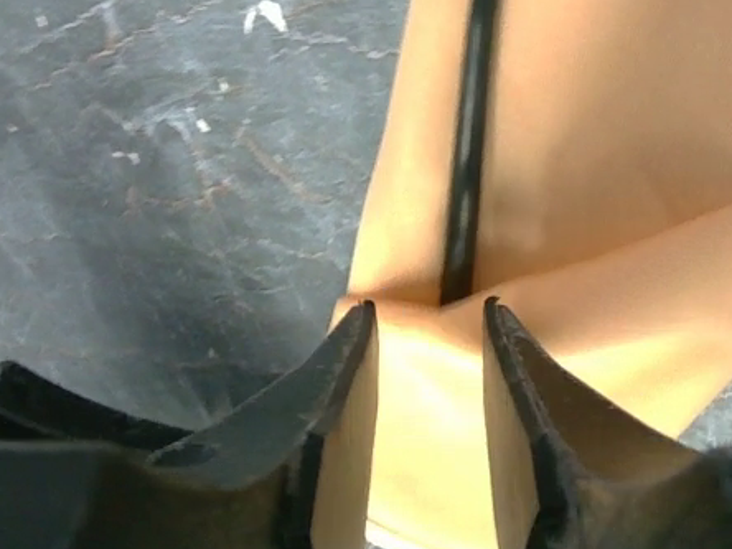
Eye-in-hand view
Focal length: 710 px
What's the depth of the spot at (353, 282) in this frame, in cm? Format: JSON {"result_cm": 17.8}
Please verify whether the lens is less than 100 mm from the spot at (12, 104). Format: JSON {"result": false}
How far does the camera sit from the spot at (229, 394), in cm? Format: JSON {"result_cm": 26.2}
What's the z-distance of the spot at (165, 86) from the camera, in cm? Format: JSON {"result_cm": 19.4}
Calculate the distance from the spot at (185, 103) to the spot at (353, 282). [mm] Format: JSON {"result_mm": 68}
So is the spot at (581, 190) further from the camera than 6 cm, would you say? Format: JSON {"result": true}
